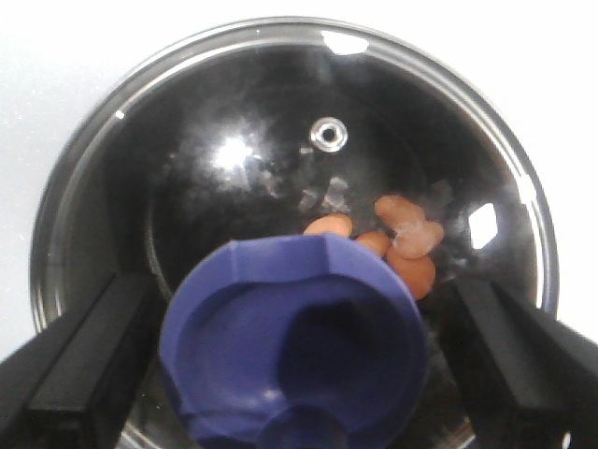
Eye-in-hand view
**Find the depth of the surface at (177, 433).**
It's about 17.6 cm away.

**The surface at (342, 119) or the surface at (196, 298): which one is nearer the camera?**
Should be the surface at (196, 298).

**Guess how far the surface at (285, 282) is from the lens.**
9.4 cm, roughly.

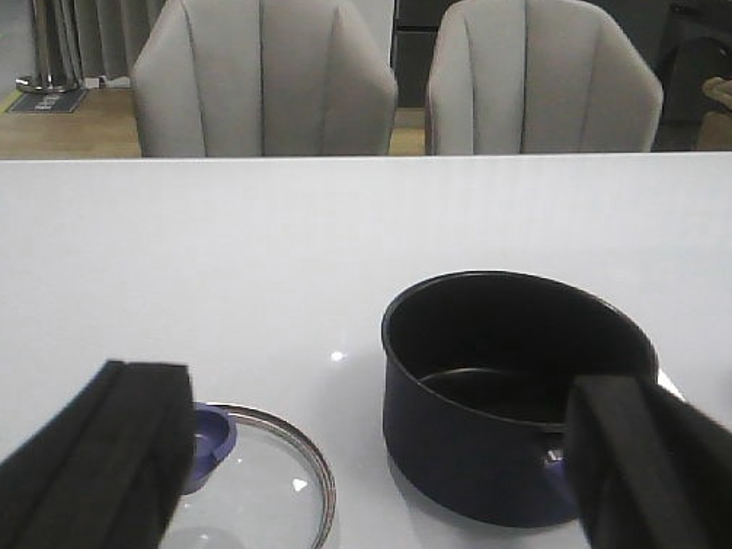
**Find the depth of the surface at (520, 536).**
It's about 41.8 cm away.

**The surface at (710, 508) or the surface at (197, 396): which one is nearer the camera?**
Should be the surface at (710, 508).

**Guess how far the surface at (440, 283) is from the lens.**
50.4 cm, roughly.

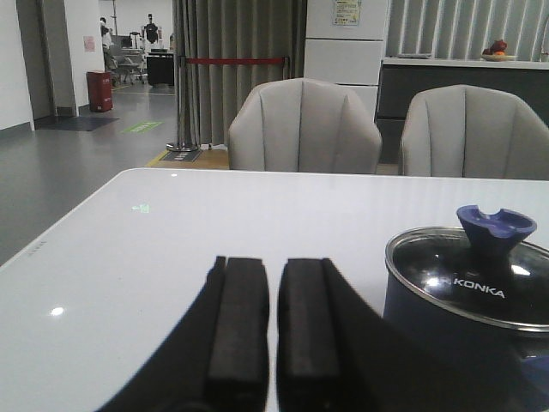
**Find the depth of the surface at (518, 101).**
It's about 132.4 cm away.

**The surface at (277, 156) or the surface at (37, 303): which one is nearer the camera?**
Should be the surface at (37, 303).

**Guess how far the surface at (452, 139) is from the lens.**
135.2 cm, roughly.

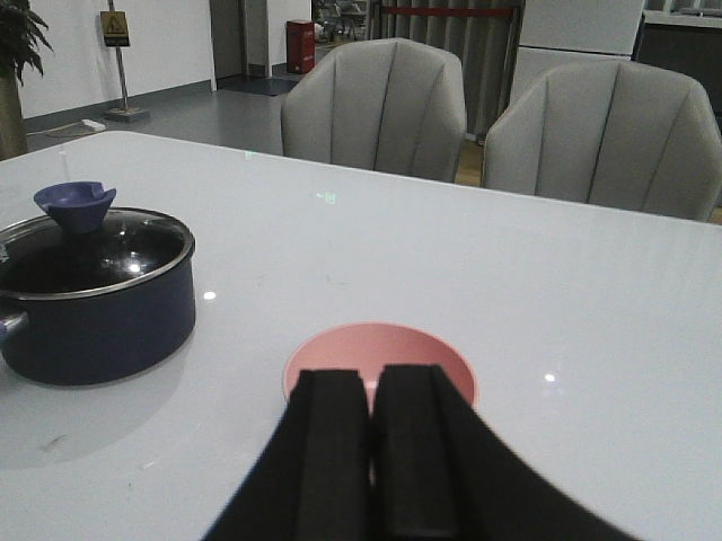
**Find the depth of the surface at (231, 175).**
It's about 92.5 cm away.

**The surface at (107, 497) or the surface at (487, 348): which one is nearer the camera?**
Should be the surface at (107, 497).

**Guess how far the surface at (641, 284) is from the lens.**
64.3 cm, roughly.

